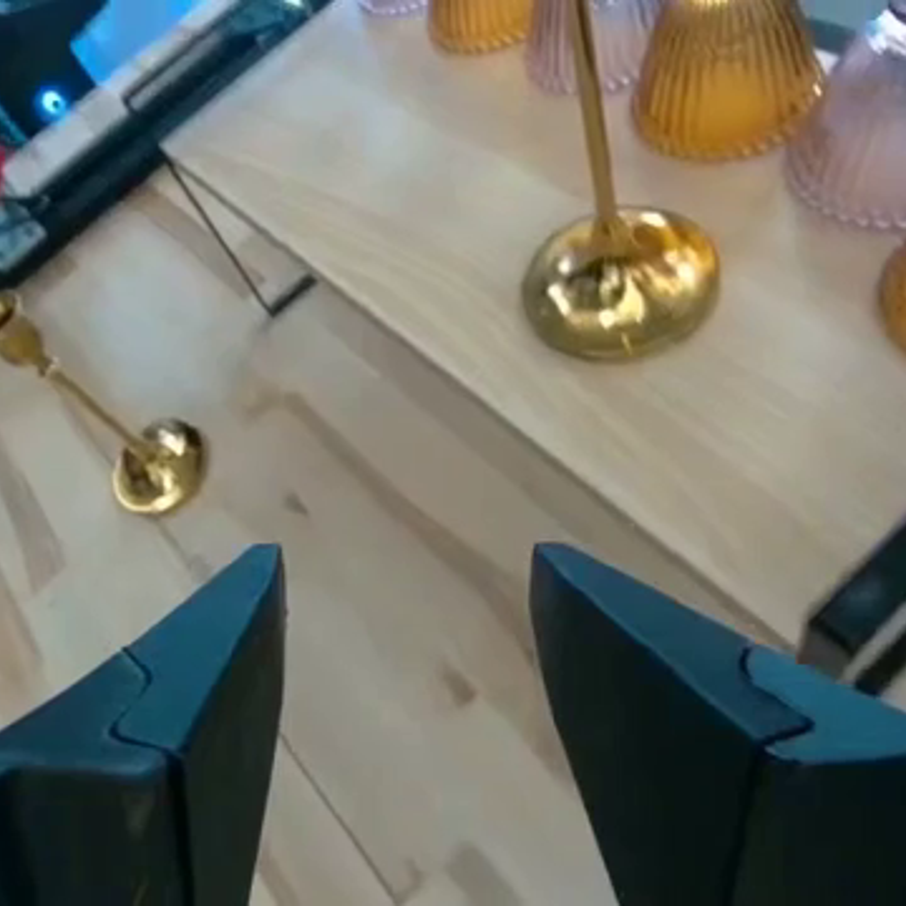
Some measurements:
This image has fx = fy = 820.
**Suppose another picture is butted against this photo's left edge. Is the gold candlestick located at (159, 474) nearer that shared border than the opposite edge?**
Yes.

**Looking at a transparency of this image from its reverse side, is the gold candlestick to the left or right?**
Right.

